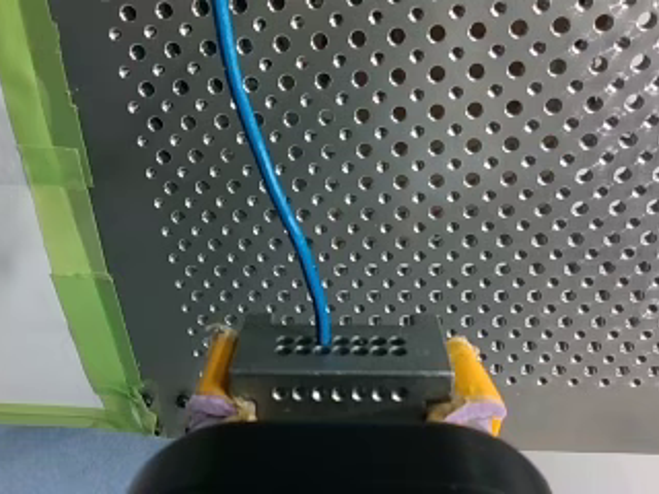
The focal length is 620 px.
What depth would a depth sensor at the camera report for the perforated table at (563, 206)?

35.3 centimetres.

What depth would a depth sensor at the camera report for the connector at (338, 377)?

11.2 centimetres.

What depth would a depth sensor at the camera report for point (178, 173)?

37.5 centimetres.

